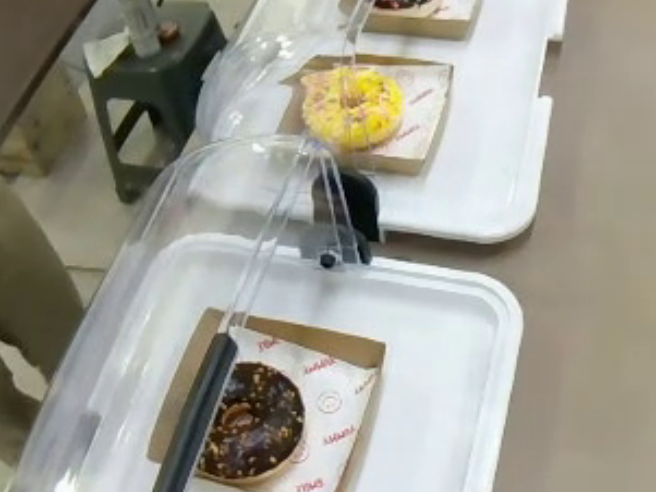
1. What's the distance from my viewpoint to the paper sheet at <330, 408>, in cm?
About 57.1 centimetres
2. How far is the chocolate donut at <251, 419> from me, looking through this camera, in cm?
About 54.8 centimetres
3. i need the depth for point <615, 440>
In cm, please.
About 53.1 centimetres
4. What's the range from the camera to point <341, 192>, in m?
About 0.583 metres
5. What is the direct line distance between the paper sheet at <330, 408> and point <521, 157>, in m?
About 0.280 metres
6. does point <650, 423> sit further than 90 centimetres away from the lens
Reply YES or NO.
NO
